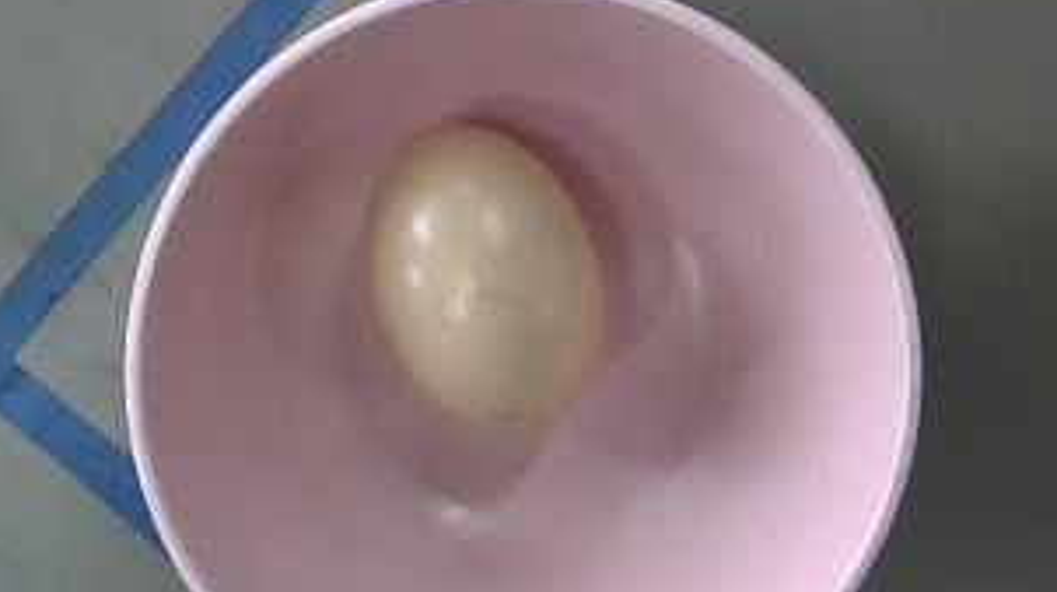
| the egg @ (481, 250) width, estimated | 4 centimeters |
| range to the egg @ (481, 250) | 30 centimeters |
